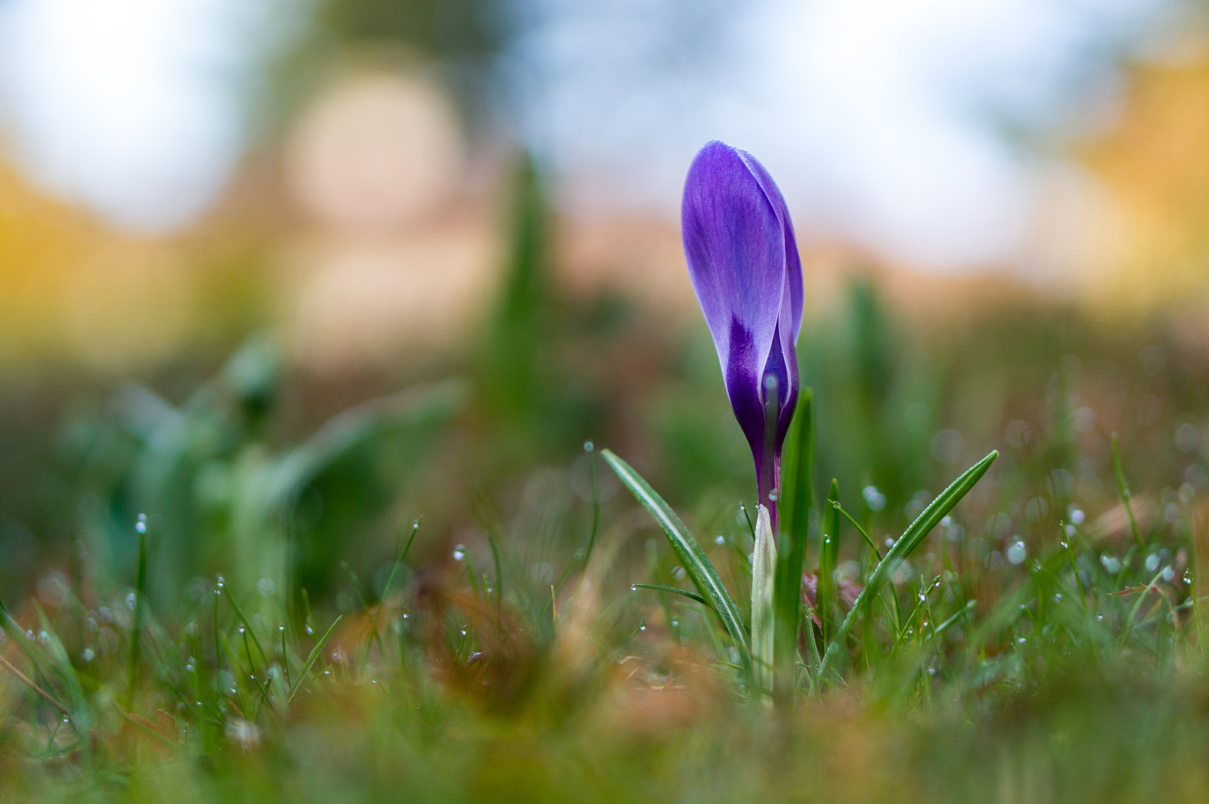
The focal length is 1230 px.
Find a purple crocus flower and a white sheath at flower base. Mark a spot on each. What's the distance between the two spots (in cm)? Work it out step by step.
Purple crocus flower: at (746, 293), depth: about 17.7 cm
White sheath at flower base: at (762, 600), depth: about 17.1 cm
Gap across the image: about 4.3 cm
Depth gap = 17.7 - 17.1 = 0.6 cm
Straight-line distance = sqrt(gap across the image^2 + depth gap^2) = sqrt(4.3^2 + 0.6^2) = 4.3 cm
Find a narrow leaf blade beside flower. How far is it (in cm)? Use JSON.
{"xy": [686, 554], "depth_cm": 17.8}
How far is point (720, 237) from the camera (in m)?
0.176
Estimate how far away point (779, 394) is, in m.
0.182
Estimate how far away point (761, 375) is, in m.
0.180
